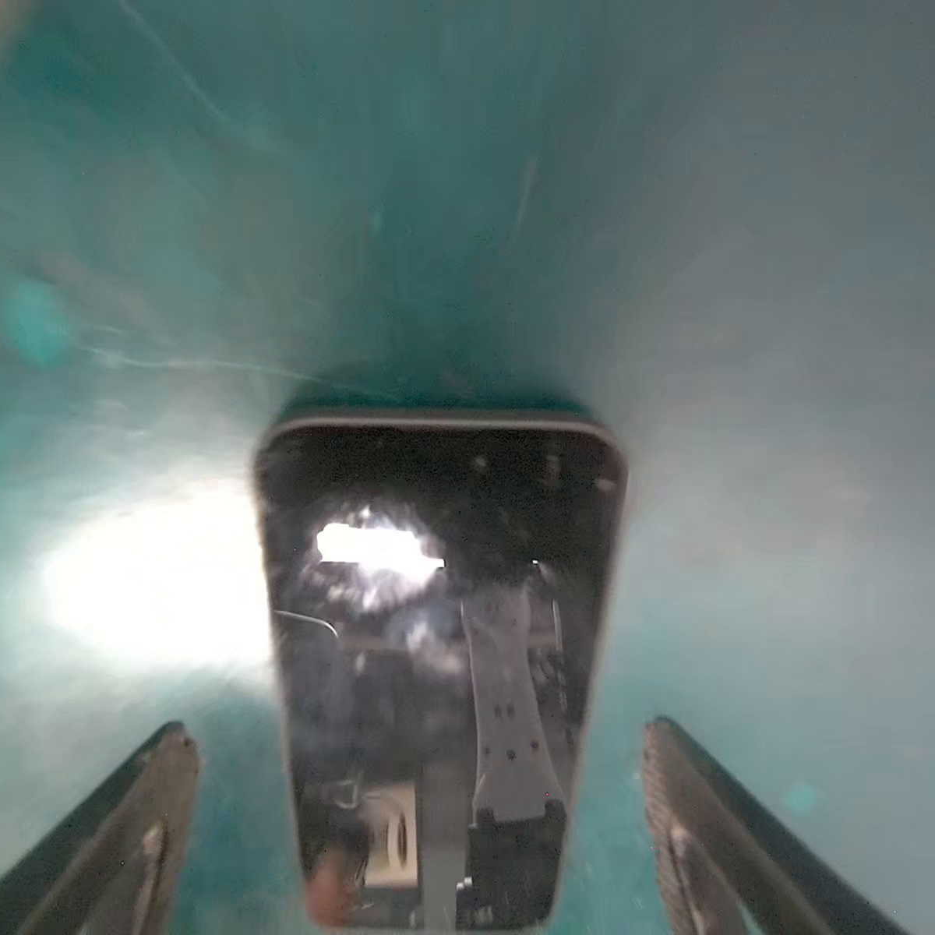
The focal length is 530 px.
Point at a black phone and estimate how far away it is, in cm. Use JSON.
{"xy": [442, 523], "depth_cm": 11.2}
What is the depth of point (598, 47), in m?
0.089
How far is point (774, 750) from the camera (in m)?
0.142
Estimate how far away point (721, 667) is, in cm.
13.2
